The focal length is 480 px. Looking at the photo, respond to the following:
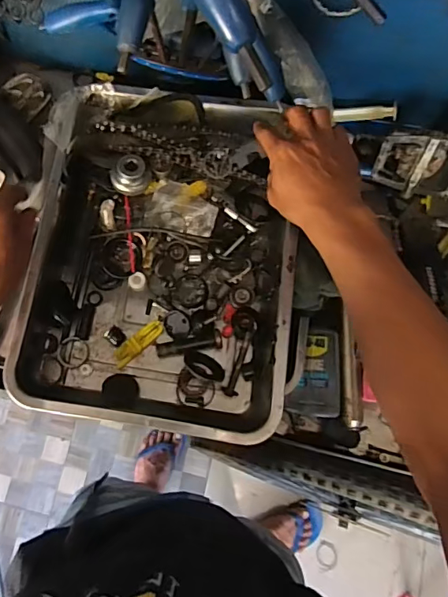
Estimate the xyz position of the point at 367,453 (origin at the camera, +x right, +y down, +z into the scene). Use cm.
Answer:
(16.3, 17.7, 60.1)

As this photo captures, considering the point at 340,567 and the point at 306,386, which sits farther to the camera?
the point at 340,567

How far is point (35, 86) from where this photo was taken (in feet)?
1.98

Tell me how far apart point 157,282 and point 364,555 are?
109.0 centimetres

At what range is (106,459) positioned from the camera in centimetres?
133.2

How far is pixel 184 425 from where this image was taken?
19.46 inches

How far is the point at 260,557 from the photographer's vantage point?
49.2cm

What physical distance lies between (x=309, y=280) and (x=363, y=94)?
9.97 inches

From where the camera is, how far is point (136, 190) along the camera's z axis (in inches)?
22.22

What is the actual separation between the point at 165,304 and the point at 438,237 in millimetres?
370

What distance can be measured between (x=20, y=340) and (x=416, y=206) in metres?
0.52

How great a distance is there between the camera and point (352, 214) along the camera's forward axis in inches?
17.60

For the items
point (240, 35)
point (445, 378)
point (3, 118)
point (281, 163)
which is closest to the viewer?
point (240, 35)

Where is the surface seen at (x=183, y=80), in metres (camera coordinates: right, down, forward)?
(-0.051, -0.272, 0.576)

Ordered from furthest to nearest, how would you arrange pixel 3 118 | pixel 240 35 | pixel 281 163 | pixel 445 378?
pixel 3 118, pixel 281 163, pixel 445 378, pixel 240 35

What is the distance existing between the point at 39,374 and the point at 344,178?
1.263 ft

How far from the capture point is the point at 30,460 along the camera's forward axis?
1.33 metres

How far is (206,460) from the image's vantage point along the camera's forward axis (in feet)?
4.46

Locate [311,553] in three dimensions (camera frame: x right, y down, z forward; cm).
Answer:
(21.7, 65.8, 134.7)

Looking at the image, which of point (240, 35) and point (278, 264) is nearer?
point (240, 35)

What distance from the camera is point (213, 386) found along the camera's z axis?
0.54 m

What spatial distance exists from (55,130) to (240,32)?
0.30 m
